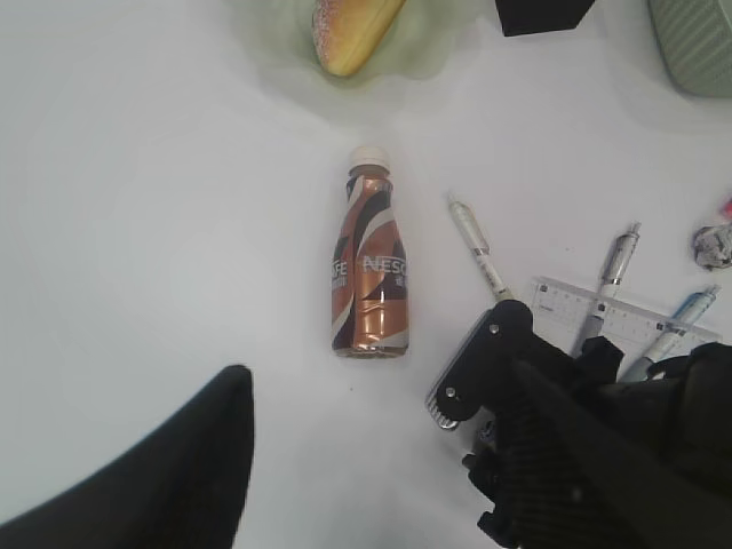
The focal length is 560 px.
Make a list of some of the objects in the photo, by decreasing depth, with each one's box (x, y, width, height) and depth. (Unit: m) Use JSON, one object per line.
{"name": "clear glass bowl", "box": [226, 0, 264, 122], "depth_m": 0.495}
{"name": "pen", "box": [572, 223, 68, 134], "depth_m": 0.479}
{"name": "green plastic basket", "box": [650, 0, 82, 97], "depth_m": 0.478}
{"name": "pen", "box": [620, 285, 101, 97], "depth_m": 0.474}
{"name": "pen", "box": [447, 193, 67, 109], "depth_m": 0.470}
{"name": "clear plastic ruler", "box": [525, 277, 196, 94], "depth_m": 0.470}
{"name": "bread roll", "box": [312, 0, 93, 77], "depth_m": 0.452}
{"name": "brown coffee bottle", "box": [332, 146, 76, 212], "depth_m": 0.396}

